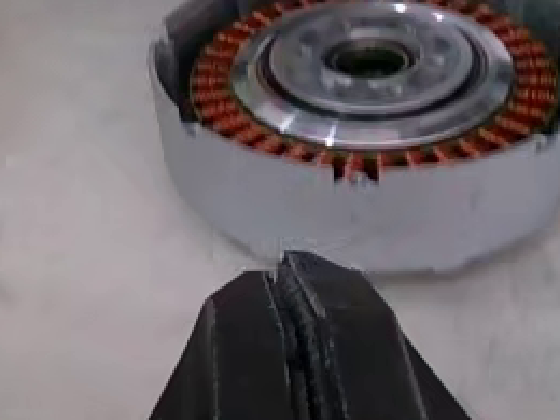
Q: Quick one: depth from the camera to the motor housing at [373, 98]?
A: 17.6 centimeters
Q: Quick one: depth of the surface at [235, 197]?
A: 17.0 centimeters
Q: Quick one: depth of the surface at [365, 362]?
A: 7.2 centimeters
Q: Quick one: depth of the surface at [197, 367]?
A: 7.5 centimeters
